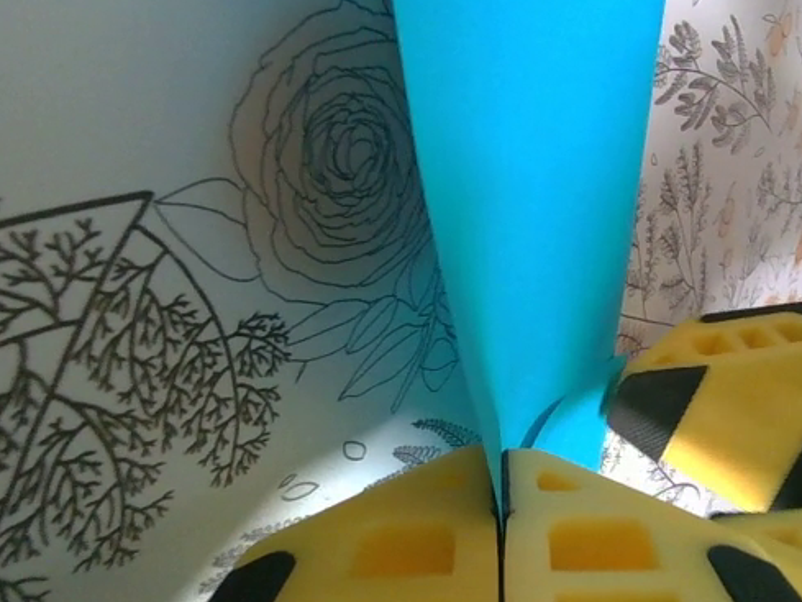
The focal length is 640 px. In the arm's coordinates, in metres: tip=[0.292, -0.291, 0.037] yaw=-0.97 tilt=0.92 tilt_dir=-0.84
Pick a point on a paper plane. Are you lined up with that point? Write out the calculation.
Paper plane: at (532, 97)
Going straight down, the gripper lands at: (394, 425)
Offset right in the picture ≈ 0.026 m
Offset up in the picture ≈ 0.051 m
Picture right, in the arm's axes = (cos(yaw), sin(yaw)) = (cos(-0.97), sin(-0.97)) = (0.565, -0.825)
Picture up, in the arm's axes = (-sin(yaw), cos(yaw)) = (0.825, 0.565)
Move = offset right * picture right + offset up * picture up = 0.026 * (0.565, -0.825) + 0.051 * (0.825, 0.565) = (0.057, 0.007) m
Goal = tip + move = (0.292, -0.291) + (0.057, 0.007) = (0.349, -0.284) m
Distance to move = sqrt(0.057^2 + 0.007^2) = 0.057 m
Lined up (within 0.02 m)? 0.057 >= 0.02, so no
